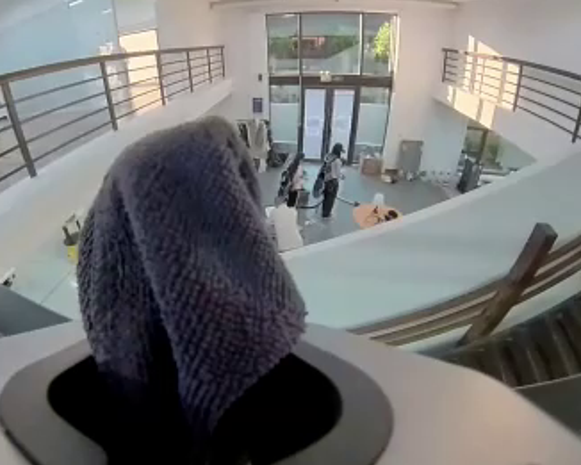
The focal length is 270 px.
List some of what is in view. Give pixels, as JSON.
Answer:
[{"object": "grey cloth", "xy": [186, 257]}]

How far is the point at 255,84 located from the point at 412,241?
20.292ft

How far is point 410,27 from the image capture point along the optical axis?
5492 mm

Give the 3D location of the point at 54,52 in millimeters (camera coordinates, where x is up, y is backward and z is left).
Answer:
(3471, -3130, 4340)

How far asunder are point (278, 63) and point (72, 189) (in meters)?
6.212

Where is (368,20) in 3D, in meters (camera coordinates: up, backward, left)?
(4.844, -5.501, -2.188)

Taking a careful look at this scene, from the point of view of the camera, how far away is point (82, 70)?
1.782m

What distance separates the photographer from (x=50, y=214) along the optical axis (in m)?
1.486

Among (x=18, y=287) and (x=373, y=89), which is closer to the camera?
(x=18, y=287)

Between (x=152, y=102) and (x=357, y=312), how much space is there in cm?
350.0

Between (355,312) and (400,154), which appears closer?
(355,312)

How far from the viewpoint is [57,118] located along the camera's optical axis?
5.121 ft

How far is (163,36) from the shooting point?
3246 mm

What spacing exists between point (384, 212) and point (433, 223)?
3.072 m

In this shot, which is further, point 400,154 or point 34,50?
point 400,154

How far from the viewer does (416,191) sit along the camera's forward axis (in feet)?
23.631

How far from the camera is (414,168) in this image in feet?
24.879

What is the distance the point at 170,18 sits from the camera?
131.03 inches
